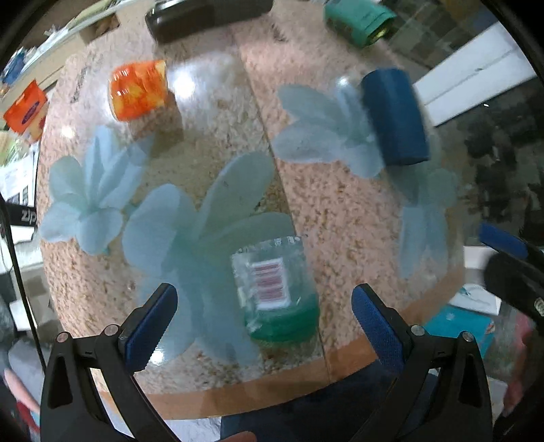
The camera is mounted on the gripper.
Now determine: point (220, 316) or point (383, 346), which is farther from the camera?
Answer: Point (220, 316)
dist point (215, 219) to point (383, 346)? Round it.
Answer: About 7 inches
Estimate the distance between the camera and point (216, 70). Round it.
Answer: About 8 inches
What depth would a depth sensor at the camera report for point (230, 281)? Round it.
Answer: About 8 inches
what depth is point (215, 219) at
Round it.
Answer: About 8 inches
the depth at point (234, 248)? Round it.
Answer: About 8 inches
Now find how far point (220, 316) is from point (216, 70). Round it.
Answer: About 11 inches
Measure the straight-line distance from point (159, 128) to point (234, 248). Round it.
Answer: About 6 inches
